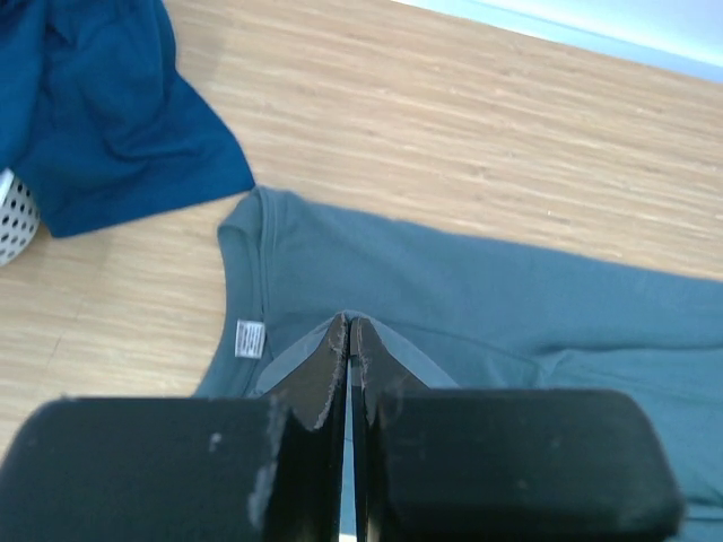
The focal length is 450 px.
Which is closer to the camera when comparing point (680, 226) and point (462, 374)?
point (462, 374)

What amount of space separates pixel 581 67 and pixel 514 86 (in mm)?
80

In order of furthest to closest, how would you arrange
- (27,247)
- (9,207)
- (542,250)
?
(542,250), (27,247), (9,207)

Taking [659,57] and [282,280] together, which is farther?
[659,57]

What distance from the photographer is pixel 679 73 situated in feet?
1.506

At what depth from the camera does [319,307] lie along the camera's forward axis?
0.353 metres

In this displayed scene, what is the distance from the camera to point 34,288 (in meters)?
0.328

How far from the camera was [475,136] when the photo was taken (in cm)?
40.9

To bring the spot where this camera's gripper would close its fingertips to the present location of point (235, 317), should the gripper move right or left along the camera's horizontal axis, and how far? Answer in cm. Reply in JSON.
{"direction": "left", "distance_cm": 9.5}

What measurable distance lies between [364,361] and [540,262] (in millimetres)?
327

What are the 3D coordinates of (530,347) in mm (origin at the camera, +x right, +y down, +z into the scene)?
(140, 62, 369)

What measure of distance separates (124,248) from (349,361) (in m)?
0.302

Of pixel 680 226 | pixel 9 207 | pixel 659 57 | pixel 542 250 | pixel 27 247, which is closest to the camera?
pixel 9 207

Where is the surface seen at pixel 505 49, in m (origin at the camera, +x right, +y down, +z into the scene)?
(0.141, -0.222, 0.435)

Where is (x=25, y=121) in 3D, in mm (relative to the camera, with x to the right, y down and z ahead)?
(-195, -88, 253)

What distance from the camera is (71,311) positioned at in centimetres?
32.9

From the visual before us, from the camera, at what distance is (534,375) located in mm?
365

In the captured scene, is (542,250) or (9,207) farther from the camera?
(542,250)

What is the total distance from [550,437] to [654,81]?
550mm

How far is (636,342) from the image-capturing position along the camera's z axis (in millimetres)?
384

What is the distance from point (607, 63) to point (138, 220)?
472 millimetres

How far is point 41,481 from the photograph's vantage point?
30mm

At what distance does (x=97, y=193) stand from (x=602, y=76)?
1.574 feet

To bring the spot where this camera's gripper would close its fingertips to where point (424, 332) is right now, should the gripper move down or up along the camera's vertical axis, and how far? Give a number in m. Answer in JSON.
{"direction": "down", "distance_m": 0.030}

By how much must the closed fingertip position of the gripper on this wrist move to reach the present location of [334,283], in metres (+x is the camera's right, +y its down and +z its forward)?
(-0.019, -0.010, 0.210)

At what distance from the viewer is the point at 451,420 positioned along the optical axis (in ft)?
0.109

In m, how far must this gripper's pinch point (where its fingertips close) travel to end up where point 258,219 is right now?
0.221
